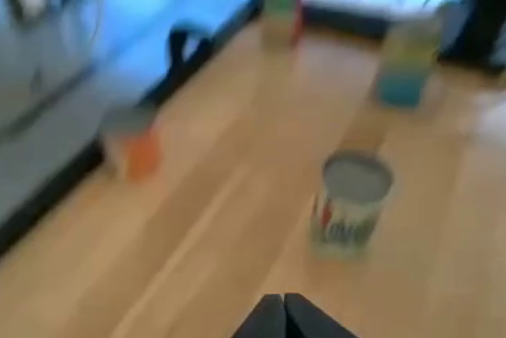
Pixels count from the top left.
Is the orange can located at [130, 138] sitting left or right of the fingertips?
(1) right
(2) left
(2) left

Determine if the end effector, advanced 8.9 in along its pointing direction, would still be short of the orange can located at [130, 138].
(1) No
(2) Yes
(2) Yes

